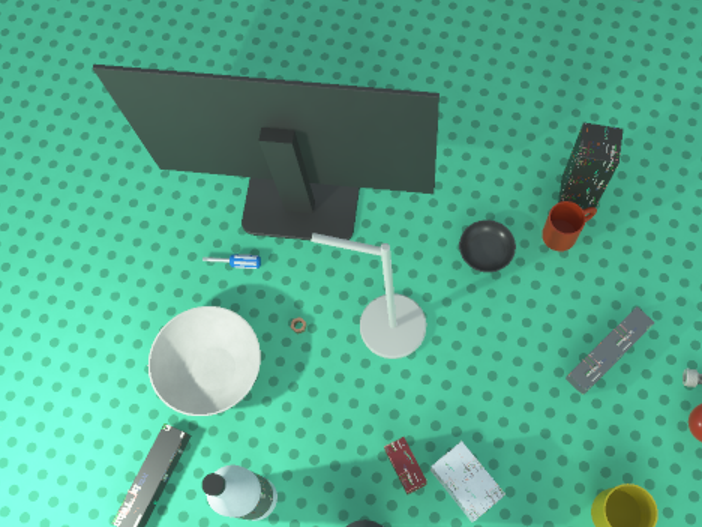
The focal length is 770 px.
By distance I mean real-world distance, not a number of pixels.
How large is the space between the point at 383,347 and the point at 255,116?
0.47 metres

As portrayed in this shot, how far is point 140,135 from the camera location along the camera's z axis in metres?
1.36

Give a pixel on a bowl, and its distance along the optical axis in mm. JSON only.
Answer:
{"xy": [486, 245], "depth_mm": 1464}

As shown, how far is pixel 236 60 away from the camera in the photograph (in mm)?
1659

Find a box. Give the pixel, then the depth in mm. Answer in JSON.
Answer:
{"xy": [405, 466], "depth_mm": 1262}

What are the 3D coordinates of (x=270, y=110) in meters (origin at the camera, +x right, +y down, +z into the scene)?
(-0.124, -0.238, 1.222)

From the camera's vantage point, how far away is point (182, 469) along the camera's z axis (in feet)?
4.48

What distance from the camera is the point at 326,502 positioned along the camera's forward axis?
1.32 m

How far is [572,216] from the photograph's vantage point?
1.44 metres

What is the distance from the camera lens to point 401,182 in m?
1.39

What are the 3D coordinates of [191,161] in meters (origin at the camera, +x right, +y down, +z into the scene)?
(-0.290, -0.185, 1.430)

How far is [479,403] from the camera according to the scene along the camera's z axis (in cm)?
136.3

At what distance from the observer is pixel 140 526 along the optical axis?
1311mm

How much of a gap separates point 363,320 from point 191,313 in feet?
1.02

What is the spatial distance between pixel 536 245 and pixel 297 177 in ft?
1.55

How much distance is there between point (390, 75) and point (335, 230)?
0.37 m
